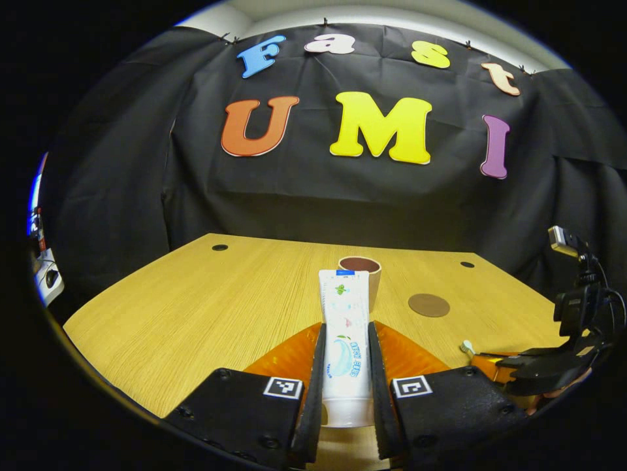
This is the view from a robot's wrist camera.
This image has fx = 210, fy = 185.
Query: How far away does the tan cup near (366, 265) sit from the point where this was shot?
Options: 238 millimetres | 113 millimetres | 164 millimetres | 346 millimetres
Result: 346 millimetres
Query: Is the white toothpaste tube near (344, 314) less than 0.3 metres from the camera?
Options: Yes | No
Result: Yes
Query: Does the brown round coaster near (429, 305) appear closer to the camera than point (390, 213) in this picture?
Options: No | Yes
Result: Yes
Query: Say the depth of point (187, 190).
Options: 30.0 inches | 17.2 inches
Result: 30.0 inches
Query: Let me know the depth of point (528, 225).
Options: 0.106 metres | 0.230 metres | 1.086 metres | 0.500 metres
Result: 0.500 metres
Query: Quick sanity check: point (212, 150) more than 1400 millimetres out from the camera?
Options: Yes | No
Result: No
